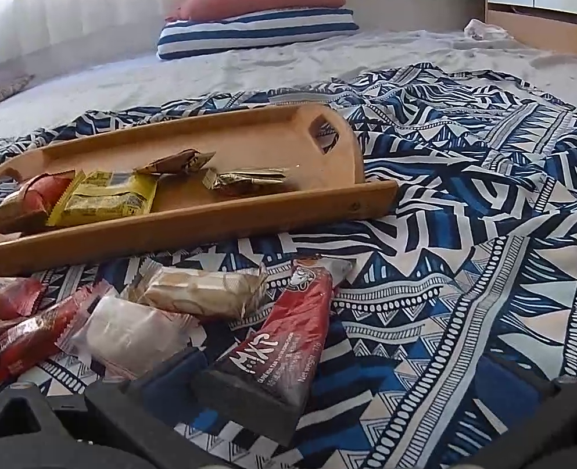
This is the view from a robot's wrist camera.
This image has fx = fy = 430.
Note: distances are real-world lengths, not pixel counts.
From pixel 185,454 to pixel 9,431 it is 0.041 meters.
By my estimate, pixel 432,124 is 0.443 meters from the camera.
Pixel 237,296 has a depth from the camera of 0.205 meters.
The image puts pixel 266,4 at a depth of 1.253 meters.
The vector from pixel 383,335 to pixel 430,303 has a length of 0.032 meters.
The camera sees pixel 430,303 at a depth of 0.205 meters.
